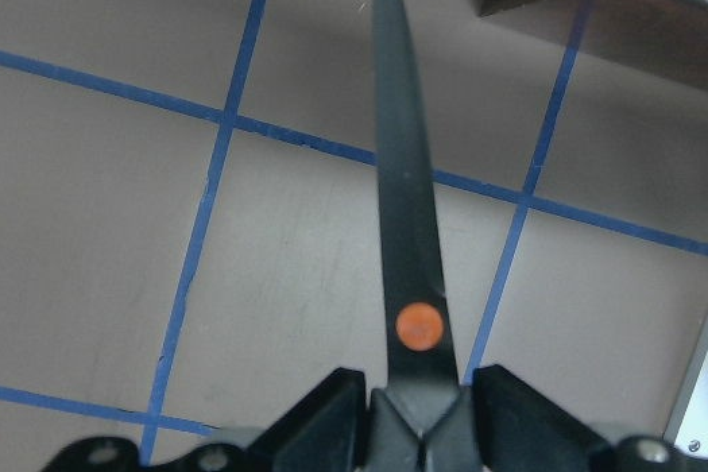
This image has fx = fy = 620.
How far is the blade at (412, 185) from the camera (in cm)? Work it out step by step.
Physical span ~ 11.9 cm
Endpoints: (405, 13), (424, 426)
Apparent span = sqrt((424 - 405)**2 + (426 - 13)**2) = 413 px
Distance = focal length * physical span / apparent span = 620 * 11.9 / 413 = 17.9 cm
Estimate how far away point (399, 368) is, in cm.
15.0
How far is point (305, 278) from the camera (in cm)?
48.3
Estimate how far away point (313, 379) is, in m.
0.496
